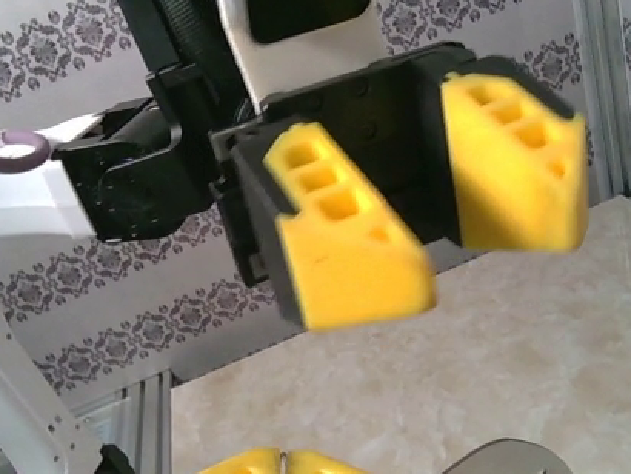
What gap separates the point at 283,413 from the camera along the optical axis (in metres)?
0.734

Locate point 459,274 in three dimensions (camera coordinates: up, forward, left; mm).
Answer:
(-53, 858, -200)

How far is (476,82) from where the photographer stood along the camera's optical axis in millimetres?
186

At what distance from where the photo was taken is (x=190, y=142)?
0.284m

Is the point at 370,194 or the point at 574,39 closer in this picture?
the point at 370,194

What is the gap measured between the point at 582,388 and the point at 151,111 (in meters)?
0.515

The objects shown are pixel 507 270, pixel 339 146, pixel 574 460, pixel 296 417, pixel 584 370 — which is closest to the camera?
pixel 339 146

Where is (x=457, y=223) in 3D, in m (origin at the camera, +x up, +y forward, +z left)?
(0.004, 0.212, -0.049)

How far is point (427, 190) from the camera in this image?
22.3 centimetres

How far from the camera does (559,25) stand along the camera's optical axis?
82.2cm

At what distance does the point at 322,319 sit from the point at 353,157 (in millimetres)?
72

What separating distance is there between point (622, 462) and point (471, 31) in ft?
1.759

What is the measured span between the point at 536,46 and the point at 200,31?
693 mm

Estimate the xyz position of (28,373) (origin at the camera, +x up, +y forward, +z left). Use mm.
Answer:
(-113, 484, 237)

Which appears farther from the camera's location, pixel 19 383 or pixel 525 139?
pixel 19 383

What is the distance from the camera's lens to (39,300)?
81.2cm

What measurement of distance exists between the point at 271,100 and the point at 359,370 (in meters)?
0.607

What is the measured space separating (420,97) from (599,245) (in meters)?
0.693

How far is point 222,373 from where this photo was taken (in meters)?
0.848

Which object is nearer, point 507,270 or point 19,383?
point 19,383

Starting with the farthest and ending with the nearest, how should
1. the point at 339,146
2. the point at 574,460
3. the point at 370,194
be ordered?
the point at 574,460 → the point at 339,146 → the point at 370,194

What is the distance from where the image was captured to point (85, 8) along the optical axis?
684 mm

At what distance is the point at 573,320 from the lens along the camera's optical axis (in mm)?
706
